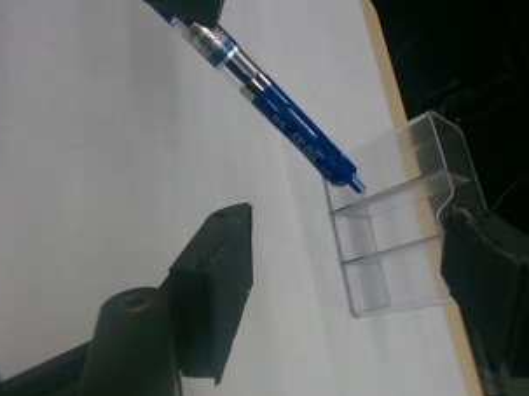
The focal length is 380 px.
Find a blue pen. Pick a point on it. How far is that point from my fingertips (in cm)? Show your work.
Where the fingertips would meet: pixel (343, 230), depth ≈ 11.2 cm
Blue pen: pixel (210, 40), depth ≈ 12.4 cm
Forward = object depth - fingertip depth = 12.4 - 11.2 = 1.2 cm
Right of the fingertips ≈ -4.3 cm
Down from the fingertips ≈ -6.2 cm
Straight-line distance = √(forward² + right² + down²) = √(1.2² + (-4.3)² + (-6.2)²) = 7.6 cm
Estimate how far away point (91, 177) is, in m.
0.178
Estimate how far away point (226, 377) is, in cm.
19.6
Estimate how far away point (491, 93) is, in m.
1.763
